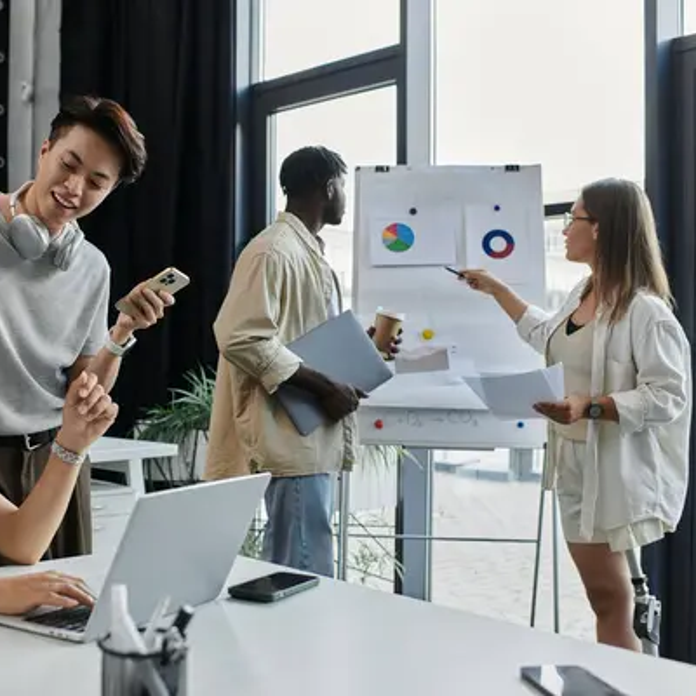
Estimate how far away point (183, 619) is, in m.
0.90
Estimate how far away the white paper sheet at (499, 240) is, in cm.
308.6
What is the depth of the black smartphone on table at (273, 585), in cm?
149.6
